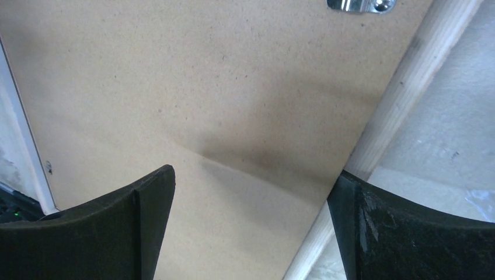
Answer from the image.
**How far in front of the end effector tip, along its axis, is the hardboard at column 227, row 90?
1. 0.095m 2. 0.022m 3. 0.036m 4. 0.059m**
3. 0.036m

**Looking at the image, is the hardboard at column 227, row 90 situated on the gripper's left or right?
1. right 2. left**
2. left

